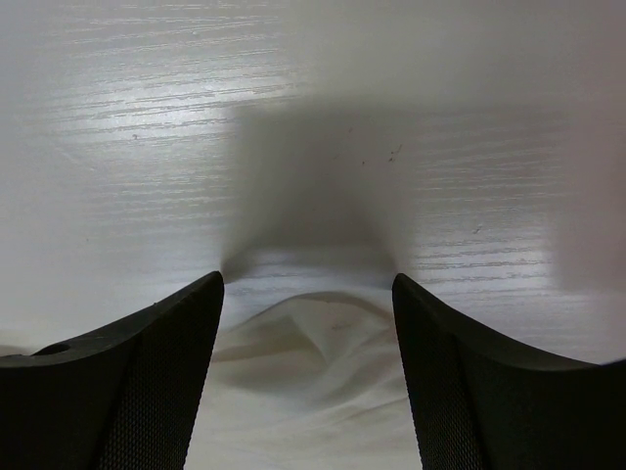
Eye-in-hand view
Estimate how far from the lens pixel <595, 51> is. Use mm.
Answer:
116
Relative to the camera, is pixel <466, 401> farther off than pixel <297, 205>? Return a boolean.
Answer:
false
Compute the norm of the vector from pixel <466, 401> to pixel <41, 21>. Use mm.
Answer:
156
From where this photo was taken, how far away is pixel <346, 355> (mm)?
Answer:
165
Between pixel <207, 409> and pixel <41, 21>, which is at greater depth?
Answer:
pixel <207, 409>
